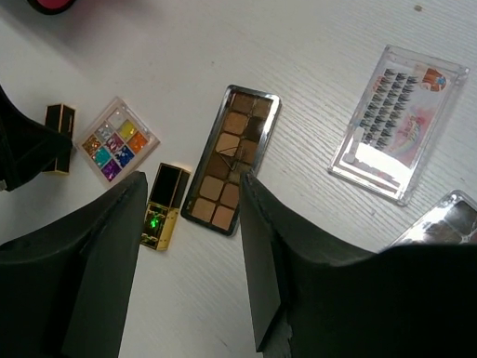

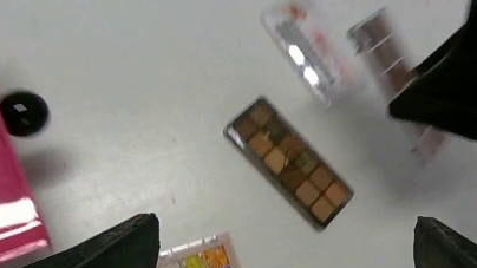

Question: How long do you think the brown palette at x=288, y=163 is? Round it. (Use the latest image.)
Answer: 0.13 m

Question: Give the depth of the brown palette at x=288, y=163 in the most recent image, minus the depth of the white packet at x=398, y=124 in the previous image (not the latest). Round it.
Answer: 0.14 m

